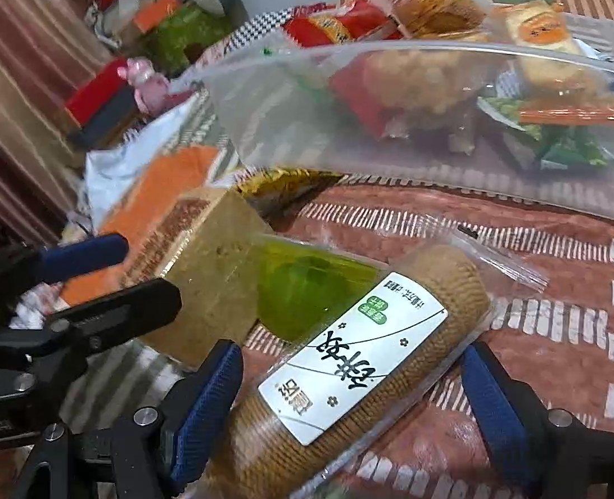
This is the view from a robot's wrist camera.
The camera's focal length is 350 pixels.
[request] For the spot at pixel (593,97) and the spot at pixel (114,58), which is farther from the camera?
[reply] The spot at pixel (114,58) is the more distant one.
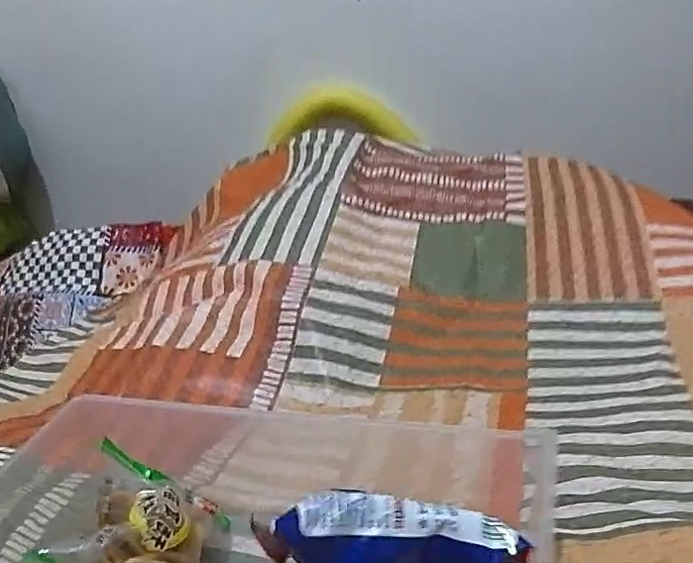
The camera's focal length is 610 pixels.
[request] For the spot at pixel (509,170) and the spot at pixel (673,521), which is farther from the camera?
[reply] The spot at pixel (509,170) is the more distant one.
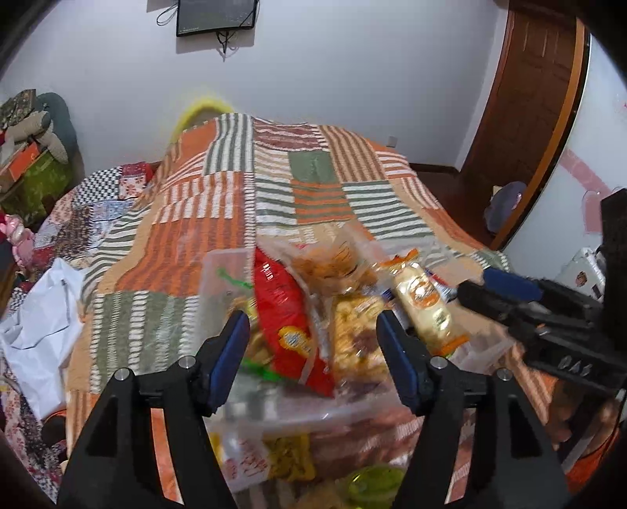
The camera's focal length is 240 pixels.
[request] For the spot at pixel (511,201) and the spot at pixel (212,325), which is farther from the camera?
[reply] The spot at pixel (511,201) is the more distant one.
